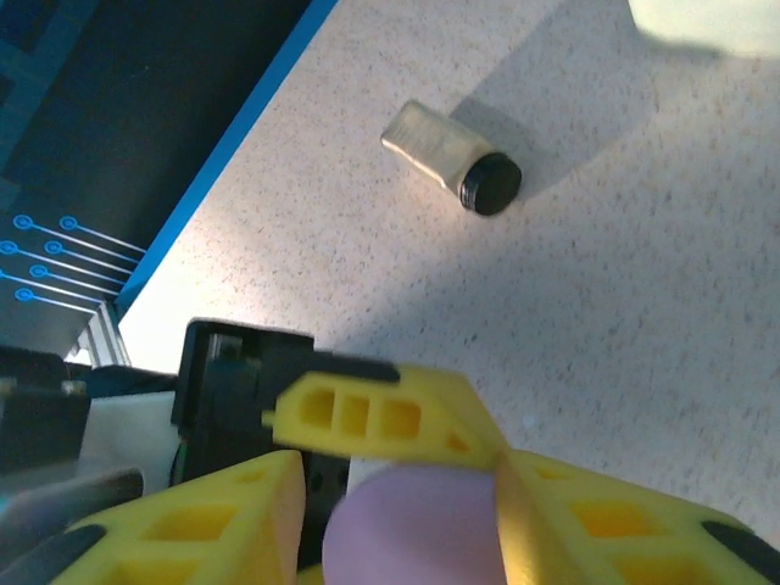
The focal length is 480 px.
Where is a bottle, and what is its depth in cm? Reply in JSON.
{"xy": [447, 151], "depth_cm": 31.9}
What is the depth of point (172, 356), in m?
0.512
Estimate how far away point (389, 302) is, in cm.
36.6
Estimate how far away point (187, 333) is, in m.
0.151
